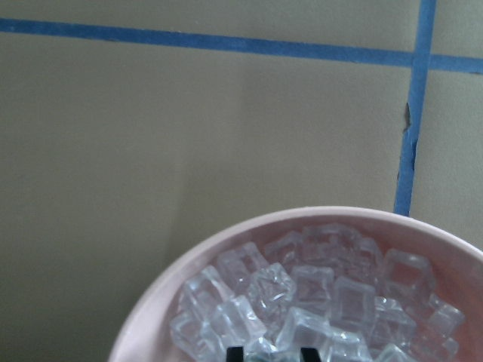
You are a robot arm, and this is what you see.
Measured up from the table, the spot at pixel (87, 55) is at 0.0 in.
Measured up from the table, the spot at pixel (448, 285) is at 2.0 in.
